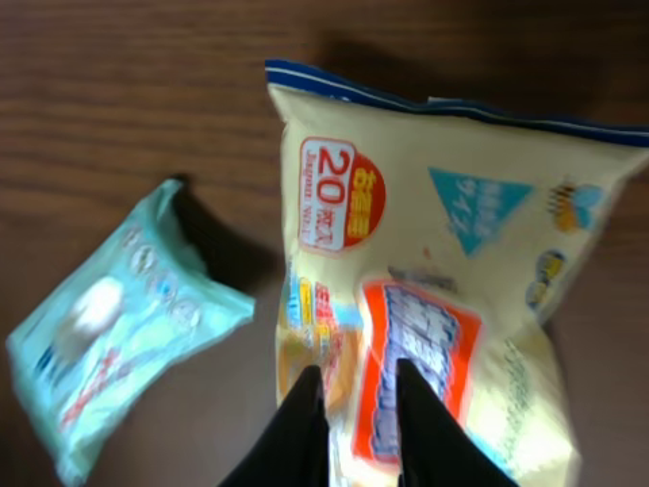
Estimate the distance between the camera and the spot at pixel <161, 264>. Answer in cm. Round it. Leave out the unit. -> 19
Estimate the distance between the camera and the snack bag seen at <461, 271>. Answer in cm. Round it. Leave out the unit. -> 14
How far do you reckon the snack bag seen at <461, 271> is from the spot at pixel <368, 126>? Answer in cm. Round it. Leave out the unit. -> 6
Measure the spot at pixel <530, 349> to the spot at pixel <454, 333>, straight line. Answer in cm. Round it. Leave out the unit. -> 3
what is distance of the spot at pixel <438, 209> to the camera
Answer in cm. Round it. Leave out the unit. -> 14
